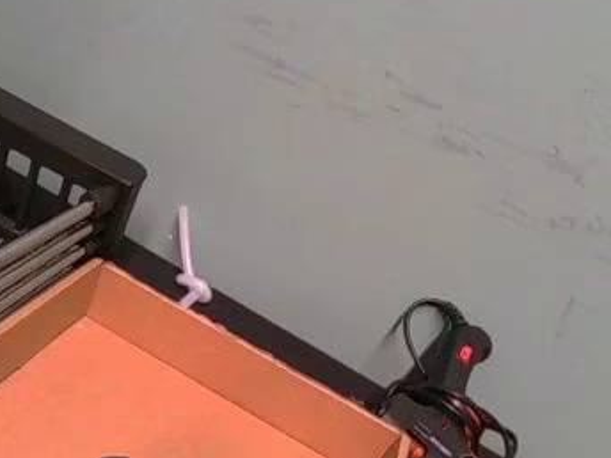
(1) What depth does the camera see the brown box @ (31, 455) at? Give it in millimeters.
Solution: Roughly 306 millimeters.
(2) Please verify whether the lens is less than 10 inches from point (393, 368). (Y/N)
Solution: N.
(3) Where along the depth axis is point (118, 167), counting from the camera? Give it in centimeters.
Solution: Roughly 39.0 centimeters.
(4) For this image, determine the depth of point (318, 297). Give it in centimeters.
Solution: Roughly 48.6 centimeters.
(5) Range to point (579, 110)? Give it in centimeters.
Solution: Roughly 40.9 centimeters.
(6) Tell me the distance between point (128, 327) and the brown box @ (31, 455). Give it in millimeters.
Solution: Roughly 108 millimeters.
